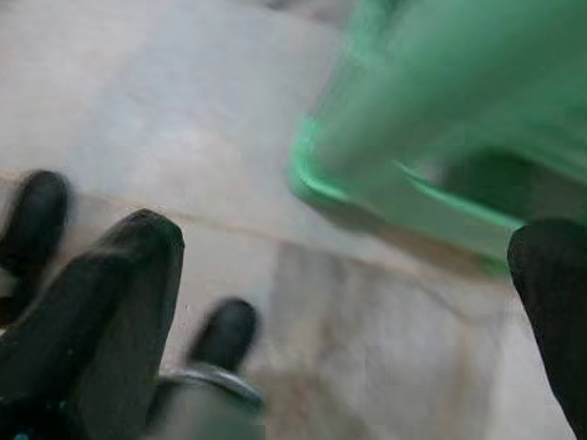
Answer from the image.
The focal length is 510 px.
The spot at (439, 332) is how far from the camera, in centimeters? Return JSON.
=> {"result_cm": 67.0}
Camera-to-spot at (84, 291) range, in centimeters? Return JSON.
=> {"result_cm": 6.9}
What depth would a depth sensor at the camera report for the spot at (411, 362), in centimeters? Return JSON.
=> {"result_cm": 66.9}
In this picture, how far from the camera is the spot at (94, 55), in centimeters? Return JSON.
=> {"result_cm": 64.9}
